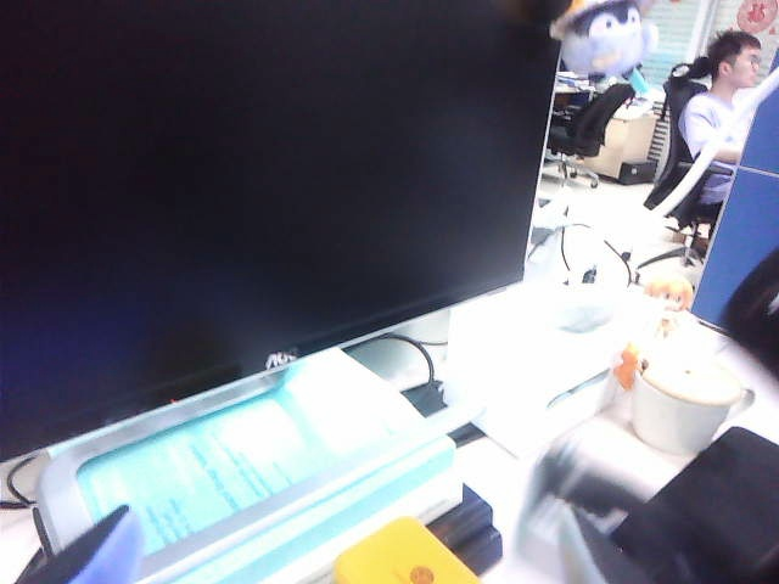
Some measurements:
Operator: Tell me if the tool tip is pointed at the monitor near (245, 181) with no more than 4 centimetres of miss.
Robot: no
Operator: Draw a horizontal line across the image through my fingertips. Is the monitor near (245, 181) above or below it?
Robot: above
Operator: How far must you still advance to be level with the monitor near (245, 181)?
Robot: approx. 0.24 metres
